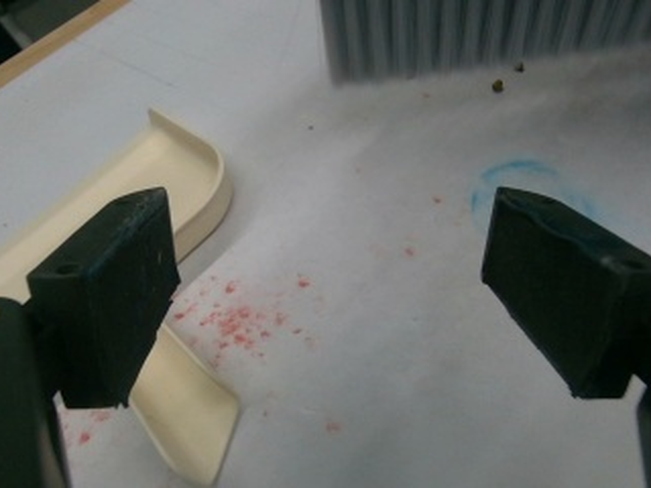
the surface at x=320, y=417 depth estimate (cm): 15.2
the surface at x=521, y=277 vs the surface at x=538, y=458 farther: surface at x=538, y=458
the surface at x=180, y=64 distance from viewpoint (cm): 31.0
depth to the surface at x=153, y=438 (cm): 15.0
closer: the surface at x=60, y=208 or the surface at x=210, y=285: surface at x=210, y=285
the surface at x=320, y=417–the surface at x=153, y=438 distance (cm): 5.8
